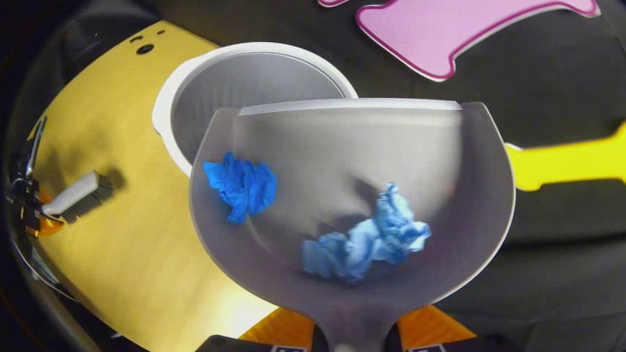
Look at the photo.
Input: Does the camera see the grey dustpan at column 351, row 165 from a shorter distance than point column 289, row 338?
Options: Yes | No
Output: No
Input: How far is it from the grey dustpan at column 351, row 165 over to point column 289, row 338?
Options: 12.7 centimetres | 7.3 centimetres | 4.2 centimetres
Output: 12.7 centimetres
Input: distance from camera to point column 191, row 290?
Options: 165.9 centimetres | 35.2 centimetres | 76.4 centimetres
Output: 35.2 centimetres
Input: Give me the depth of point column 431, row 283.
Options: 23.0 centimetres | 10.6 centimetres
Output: 10.6 centimetres
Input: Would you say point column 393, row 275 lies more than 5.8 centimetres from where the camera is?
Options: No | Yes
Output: Yes
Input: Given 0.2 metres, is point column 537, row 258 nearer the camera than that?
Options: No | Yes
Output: No
